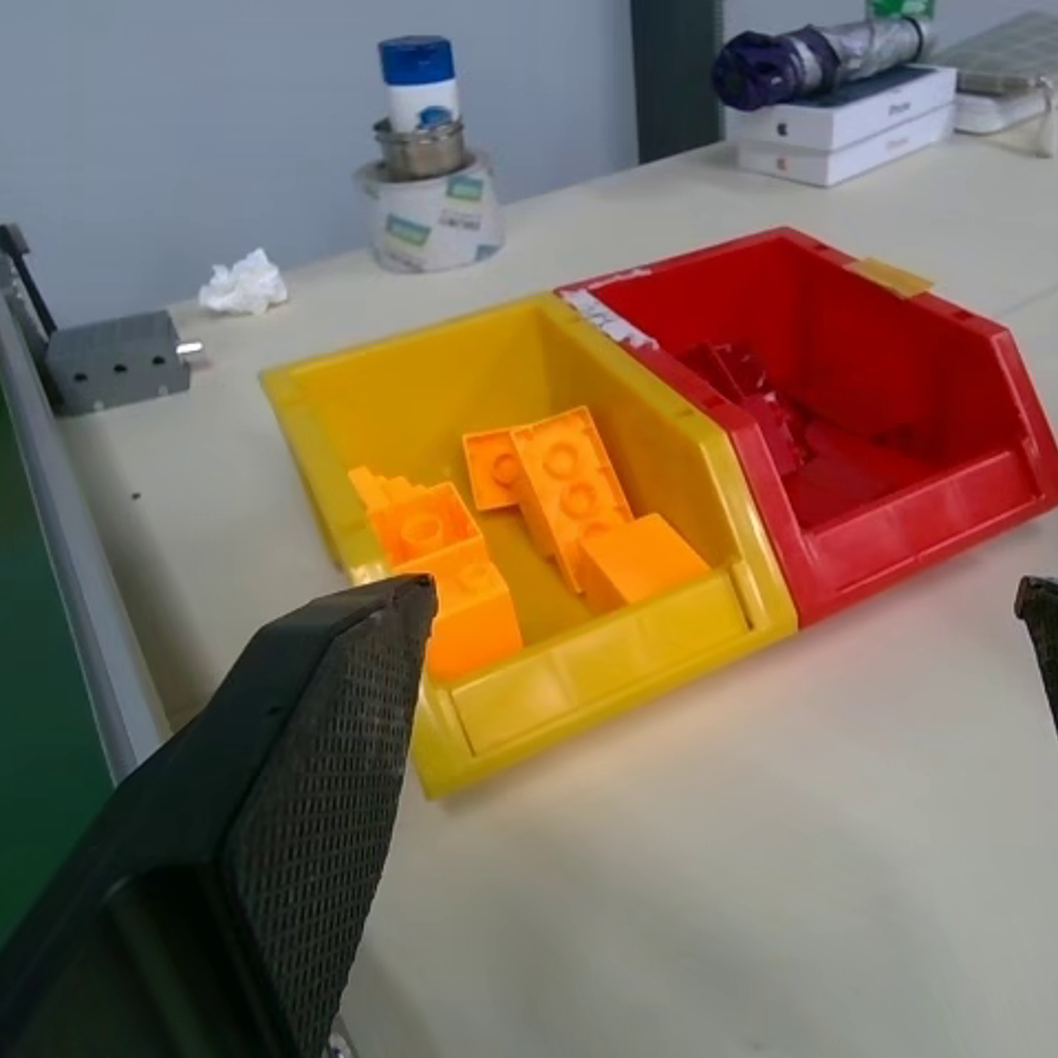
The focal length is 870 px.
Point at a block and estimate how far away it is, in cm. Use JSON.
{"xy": [640, 560], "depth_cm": 27.6}
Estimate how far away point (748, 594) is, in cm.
25.2
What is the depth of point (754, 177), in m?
0.67
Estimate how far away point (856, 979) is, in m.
0.20
